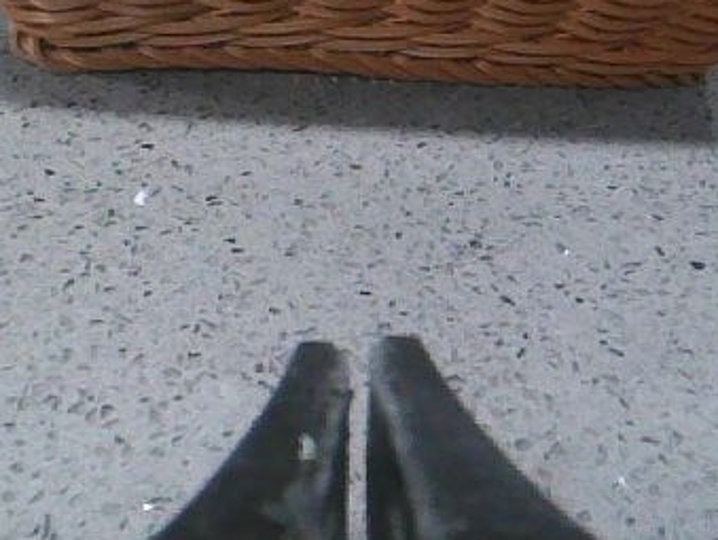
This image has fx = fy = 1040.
- Give an estimate of the distance between the spot at pixel (60, 115) and the spot at pixel (375, 289). [mm]
= 87
- Find the depth of the spot at pixel (375, 289). [mm]
= 199
- The spot at pixel (469, 5) or the spot at pixel (331, 293), which one's closer?
= spot at pixel (331, 293)
- What depth does the camera see the spot at pixel (308, 280) at, in mm?
= 198
- distance from camera to the spot at pixel (312, 248), in mm?
= 205
- Tell me the distance between the spot at pixel (657, 204) and the spot at pixel (469, 5). [mm]
= 60
